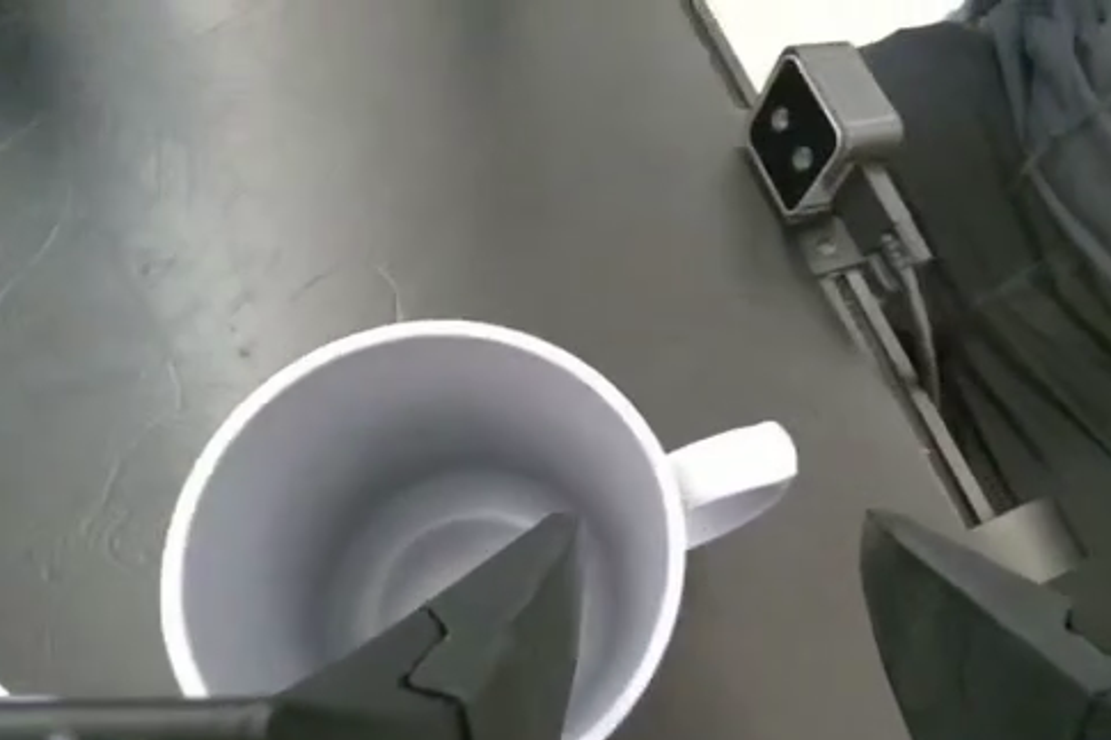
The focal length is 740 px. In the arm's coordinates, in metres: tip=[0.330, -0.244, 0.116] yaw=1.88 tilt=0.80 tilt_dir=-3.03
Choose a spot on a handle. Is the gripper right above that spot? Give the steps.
Handle: pixel (736, 466)
Spot straight below the gripper: (694, 579)
Error right in the image ≈ 0.012 m
Error up in the image ≈ 0.027 m
Image right, in the arm's axes = (cos(yaw), sin(yaw)) = (cos(1.88), sin(1.88)) = (-0.304, 0.953)
Image up, in the arm's axes = (-sin(yaw), cos(yaw)) = (-0.953, -0.304)
Move = error right × image right + error up × image up = 0.012 × (-0.304, 0.953) + 0.027 × (-0.953, -0.304) = (-0.029, 0.003) m
Target = tip + move = (0.330, -0.244) + (-0.029, 0.003) = (0.301, -0.241) m
Distance to move = √((-0.029)² + 0.003²) = 0.029 m
Lined up (within 0.02 m)? 0.029 ≥ 0.02, so no
